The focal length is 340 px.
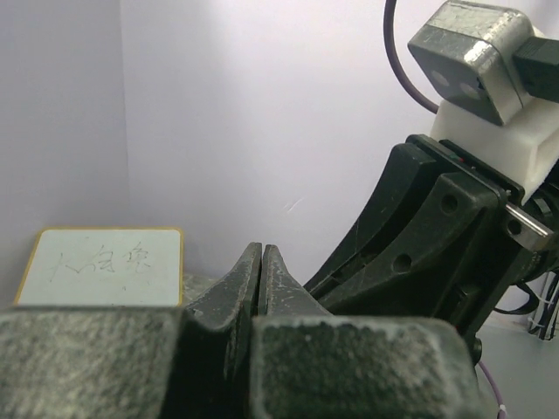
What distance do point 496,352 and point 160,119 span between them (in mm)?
889

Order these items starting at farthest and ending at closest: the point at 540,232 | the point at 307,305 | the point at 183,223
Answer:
the point at 183,223, the point at 540,232, the point at 307,305

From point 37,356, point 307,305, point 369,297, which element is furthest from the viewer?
point 369,297

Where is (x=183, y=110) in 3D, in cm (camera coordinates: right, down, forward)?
(-23.1, -24.7, 83.0)

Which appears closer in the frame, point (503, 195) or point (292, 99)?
point (503, 195)

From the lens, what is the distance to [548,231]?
12.6 centimetres

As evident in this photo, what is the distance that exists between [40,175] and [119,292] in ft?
0.962

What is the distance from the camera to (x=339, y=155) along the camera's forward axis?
0.756 meters

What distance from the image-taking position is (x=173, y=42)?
796mm

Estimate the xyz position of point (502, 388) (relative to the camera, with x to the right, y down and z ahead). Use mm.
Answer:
(362, 287, 547)

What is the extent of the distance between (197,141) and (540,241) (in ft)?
2.604

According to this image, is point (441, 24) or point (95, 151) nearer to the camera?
point (441, 24)

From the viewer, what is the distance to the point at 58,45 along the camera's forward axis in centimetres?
68.7

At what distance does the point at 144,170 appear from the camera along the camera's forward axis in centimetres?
90.1

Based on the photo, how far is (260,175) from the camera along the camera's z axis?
817 millimetres

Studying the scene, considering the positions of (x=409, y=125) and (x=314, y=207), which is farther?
(x=314, y=207)

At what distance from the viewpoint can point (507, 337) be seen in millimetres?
682

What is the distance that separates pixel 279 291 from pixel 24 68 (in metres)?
0.777

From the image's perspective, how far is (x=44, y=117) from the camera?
68.4 cm

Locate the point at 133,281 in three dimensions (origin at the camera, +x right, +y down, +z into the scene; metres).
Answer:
(-0.297, 0.142, 0.696)

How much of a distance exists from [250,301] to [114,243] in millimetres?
747

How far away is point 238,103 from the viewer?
0.789 meters
